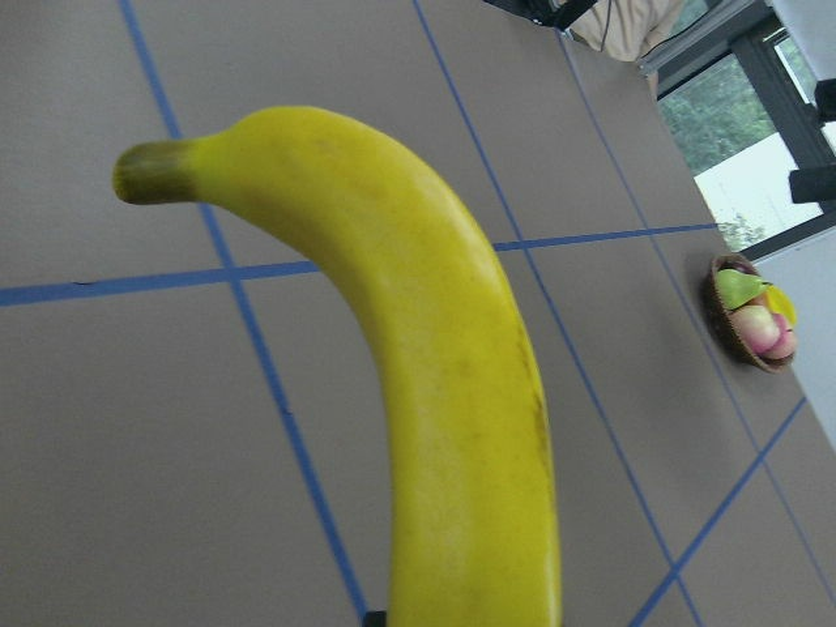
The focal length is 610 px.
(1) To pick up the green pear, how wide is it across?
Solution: 7.3 centimetres or so.
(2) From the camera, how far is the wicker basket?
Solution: The depth is 102.4 centimetres.
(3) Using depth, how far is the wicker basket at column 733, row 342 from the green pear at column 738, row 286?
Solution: approx 9.6 centimetres
